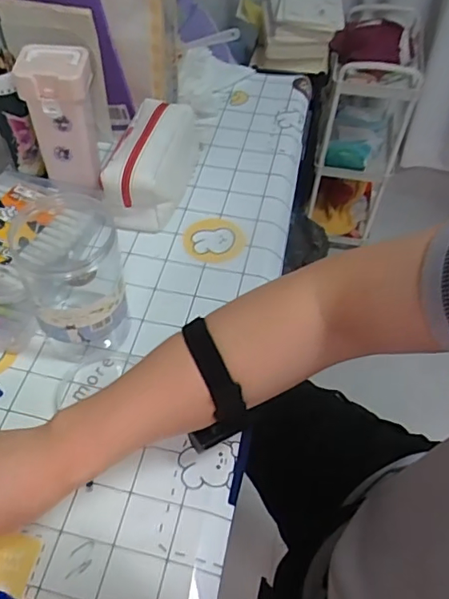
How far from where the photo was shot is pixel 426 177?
1919mm

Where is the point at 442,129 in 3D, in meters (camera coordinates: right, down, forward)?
(0.747, -0.583, 1.932)

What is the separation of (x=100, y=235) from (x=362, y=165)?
1.141 meters

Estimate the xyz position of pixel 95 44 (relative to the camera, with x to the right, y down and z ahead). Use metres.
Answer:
(-0.173, -0.337, 0.709)

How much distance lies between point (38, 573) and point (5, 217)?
1.339ft

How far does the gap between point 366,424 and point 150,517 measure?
35.8 cm

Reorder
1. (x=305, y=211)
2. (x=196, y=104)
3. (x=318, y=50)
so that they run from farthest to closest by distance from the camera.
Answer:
(x=305, y=211) → (x=318, y=50) → (x=196, y=104)

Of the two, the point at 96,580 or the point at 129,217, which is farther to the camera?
the point at 129,217

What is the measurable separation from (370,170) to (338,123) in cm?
28.6

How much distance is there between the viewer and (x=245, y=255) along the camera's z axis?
68.1 cm

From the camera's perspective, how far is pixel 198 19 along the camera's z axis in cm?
126.9

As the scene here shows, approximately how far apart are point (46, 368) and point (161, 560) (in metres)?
0.237

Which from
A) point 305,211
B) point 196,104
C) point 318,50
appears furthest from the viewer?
point 305,211

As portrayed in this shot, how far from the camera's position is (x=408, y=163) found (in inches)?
79.75

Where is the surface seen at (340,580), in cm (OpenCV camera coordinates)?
(9.6, 23.5, 43.3)

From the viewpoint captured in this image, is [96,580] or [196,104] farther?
[196,104]

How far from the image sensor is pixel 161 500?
47.0 centimetres

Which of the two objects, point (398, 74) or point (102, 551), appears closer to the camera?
point (102, 551)

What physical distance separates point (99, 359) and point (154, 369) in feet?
0.537

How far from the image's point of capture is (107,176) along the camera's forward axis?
655mm

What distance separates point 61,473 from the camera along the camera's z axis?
38.4cm

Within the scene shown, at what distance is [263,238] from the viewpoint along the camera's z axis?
0.710 metres

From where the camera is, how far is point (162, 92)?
2.614 feet
